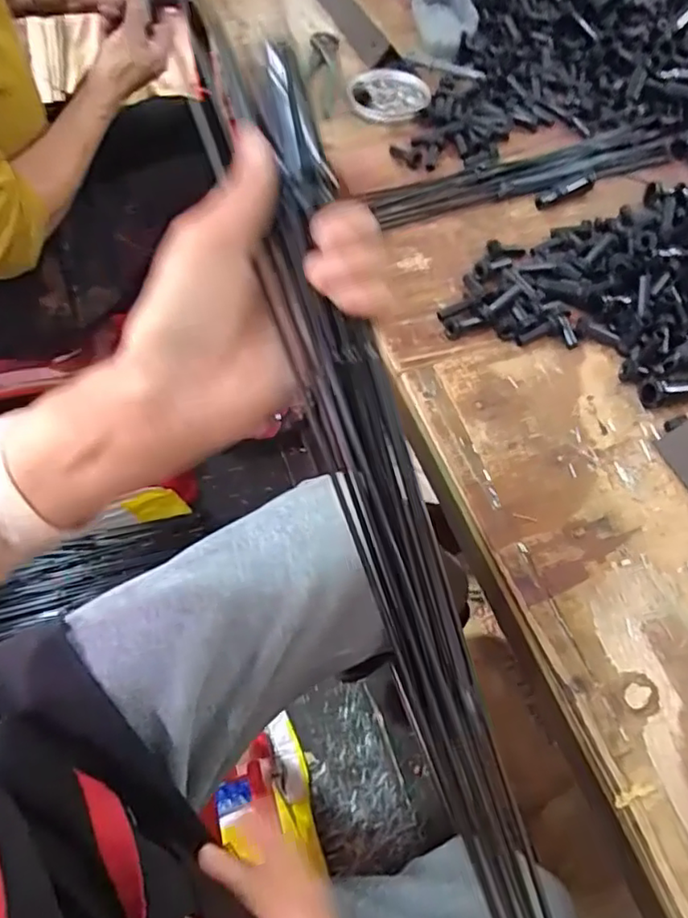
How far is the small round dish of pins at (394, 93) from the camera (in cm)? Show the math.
Opposite edges: (347, 96), (431, 96)
Physical size ≈ 9.7 cm
Apparent size = 431 − 347 = 84 px
Focal length ≈ 600 px
Depth = focal length × physical size ÷ apparent size = 600 × 9.7 ÷ 84 = 69.3 cm
